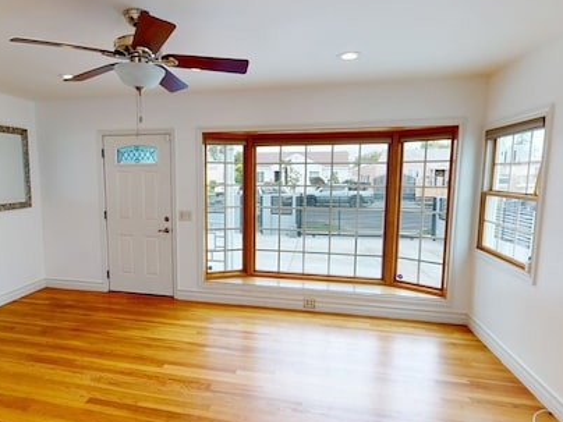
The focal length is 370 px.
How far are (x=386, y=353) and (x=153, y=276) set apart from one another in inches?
107

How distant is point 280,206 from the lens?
436 cm

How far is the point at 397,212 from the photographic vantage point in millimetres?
4161

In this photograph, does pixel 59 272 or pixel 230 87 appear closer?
pixel 230 87

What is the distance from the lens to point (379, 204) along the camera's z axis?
422 cm

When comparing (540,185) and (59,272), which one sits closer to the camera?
(540,185)

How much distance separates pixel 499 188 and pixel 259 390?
2615 millimetres

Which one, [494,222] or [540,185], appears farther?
[494,222]

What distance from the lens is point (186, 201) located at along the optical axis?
416 centimetres

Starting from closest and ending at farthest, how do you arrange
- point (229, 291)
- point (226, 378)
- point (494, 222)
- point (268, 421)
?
point (268, 421) < point (226, 378) < point (494, 222) < point (229, 291)

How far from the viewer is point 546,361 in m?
2.68

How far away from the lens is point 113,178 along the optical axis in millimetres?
4275

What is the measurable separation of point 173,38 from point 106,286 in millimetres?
3292

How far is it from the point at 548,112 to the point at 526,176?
53 centimetres

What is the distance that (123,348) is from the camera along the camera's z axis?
9.90ft

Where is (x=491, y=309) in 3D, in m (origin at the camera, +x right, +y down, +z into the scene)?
(1.78, 0.86, 3.45)

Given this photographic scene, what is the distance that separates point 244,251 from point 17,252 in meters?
2.71

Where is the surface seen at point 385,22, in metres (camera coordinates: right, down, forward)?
(0.59, -1.10, 2.26)

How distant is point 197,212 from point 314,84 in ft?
6.10

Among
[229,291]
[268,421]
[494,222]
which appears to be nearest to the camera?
[268,421]

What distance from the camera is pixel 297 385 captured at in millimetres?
2639

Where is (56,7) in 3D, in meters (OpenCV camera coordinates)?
(-1.21, -1.09, 1.85)

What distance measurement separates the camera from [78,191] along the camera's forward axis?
4.30 metres
